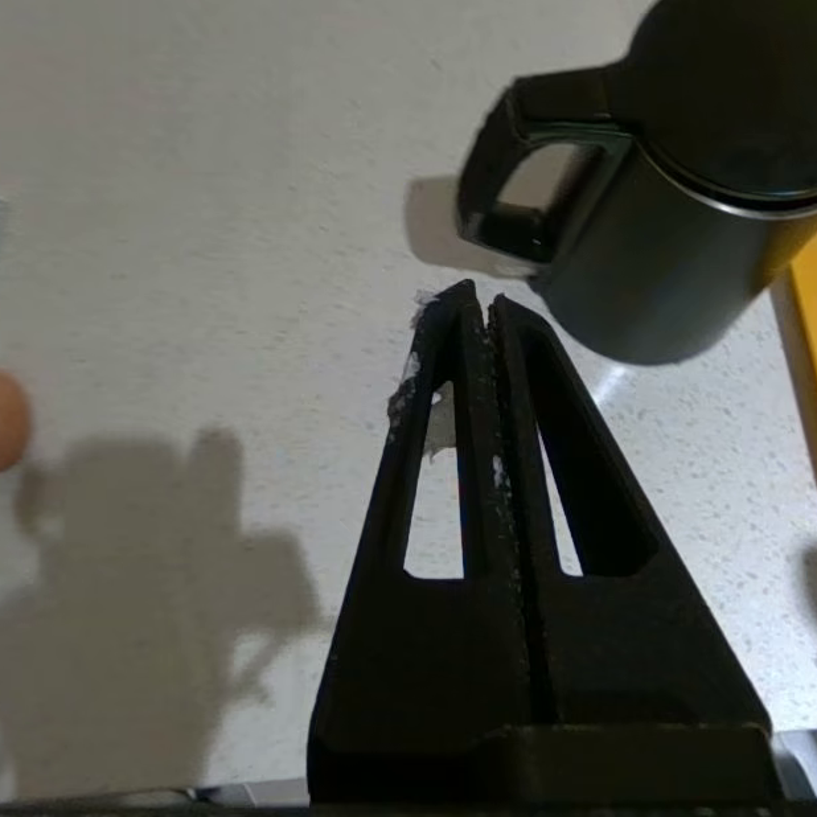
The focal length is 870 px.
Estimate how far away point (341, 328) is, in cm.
54.1
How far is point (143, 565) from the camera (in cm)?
48.8
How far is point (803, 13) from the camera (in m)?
0.37
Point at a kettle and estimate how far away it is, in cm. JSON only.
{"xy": [721, 155], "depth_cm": 35.8}
